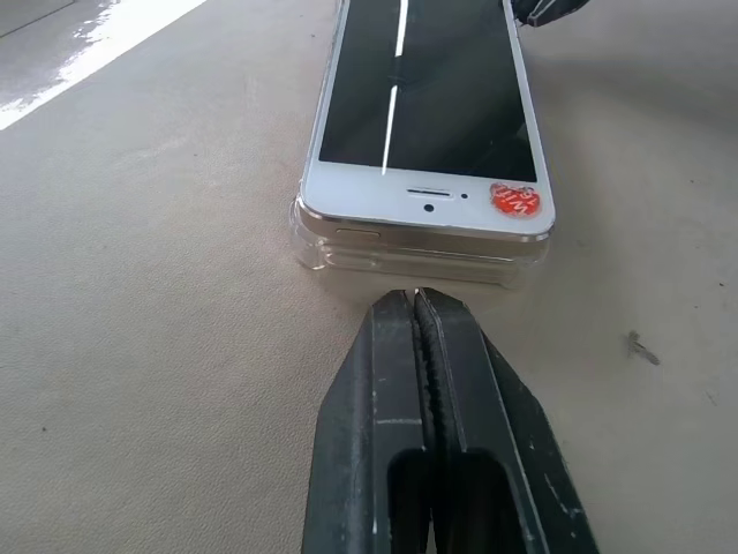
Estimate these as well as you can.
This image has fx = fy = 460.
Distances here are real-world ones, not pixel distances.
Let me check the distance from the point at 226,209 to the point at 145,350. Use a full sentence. The point at 145,350 lies at a distance from the point at 226,209 of about 0.041 metres.
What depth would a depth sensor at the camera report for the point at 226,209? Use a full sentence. The camera is separated from the point at 226,209 by 0.117 metres.
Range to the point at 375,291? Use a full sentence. The point at 375,291 has a depth from the camera of 0.109 metres.
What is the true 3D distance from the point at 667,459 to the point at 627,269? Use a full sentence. Taking depth into account, the point at 667,459 and the point at 627,269 are 0.046 metres apart.
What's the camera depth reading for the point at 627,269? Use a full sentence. Measured from the camera, the point at 627,269 is 0.112 metres away.
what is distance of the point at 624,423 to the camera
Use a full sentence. From the lens, the point at 624,423 is about 0.090 metres away.
